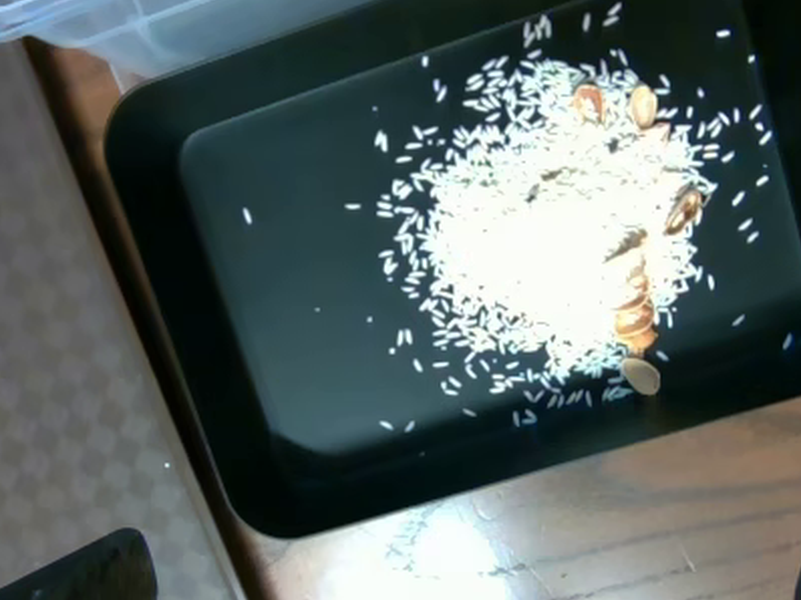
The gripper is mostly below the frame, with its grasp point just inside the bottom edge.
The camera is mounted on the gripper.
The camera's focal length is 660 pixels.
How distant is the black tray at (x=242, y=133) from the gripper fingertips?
249 millimeters, roughly.
